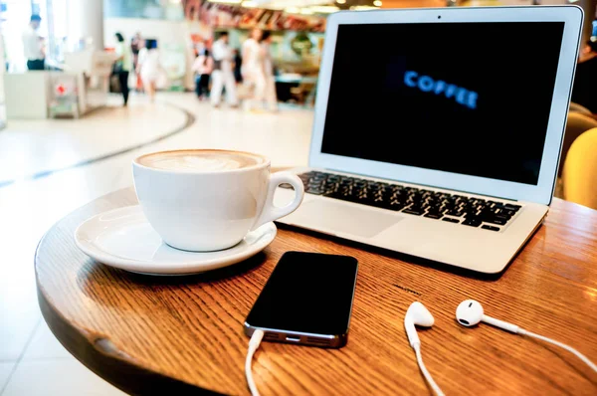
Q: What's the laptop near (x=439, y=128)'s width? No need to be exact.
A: 31 centimetres
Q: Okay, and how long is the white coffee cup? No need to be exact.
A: 12 centimetres
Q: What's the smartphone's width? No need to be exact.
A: 7 centimetres
